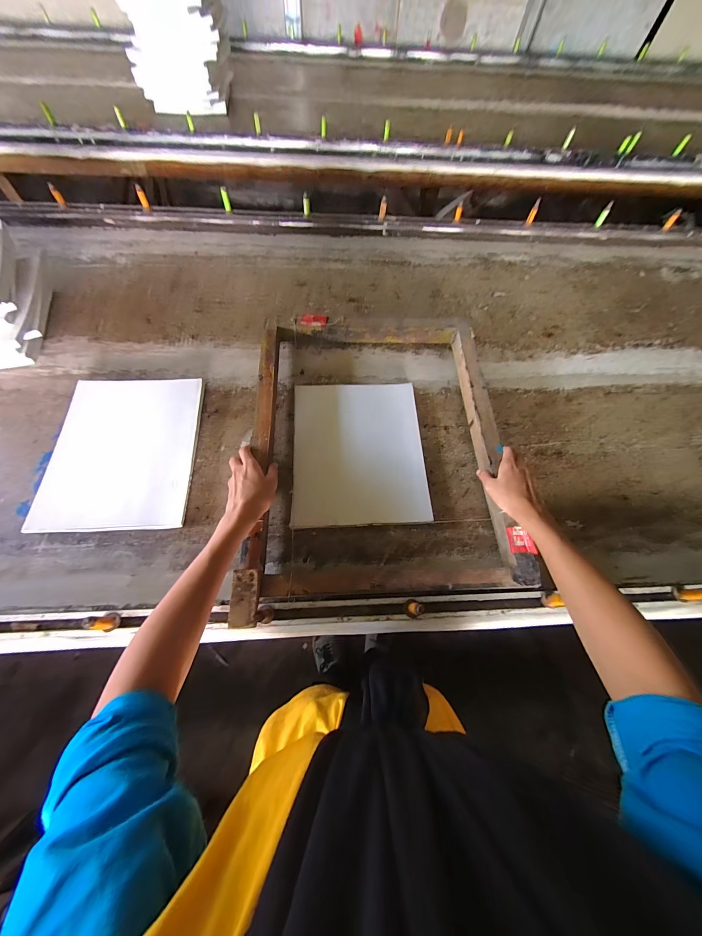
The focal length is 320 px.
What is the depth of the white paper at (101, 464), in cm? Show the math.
Edges: (21, 532), (202, 380)
True size ~ 38.5 cm
Size in the image = sqrt((202 - 21)**2 + (532 - 380)**2) = 236 px
Distance = focal length * true size / size in the image = 320 * 38.5 / 236 = 52.2 cm
